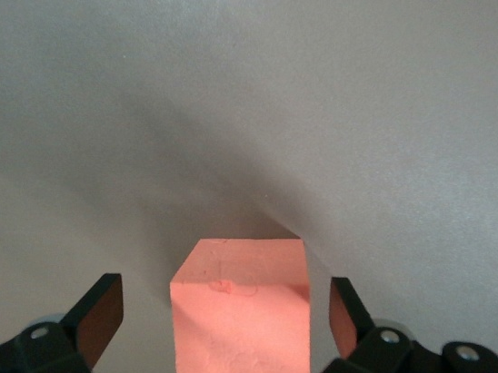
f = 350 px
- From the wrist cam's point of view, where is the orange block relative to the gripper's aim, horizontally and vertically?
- right 0.2 inches, up 0.4 inches
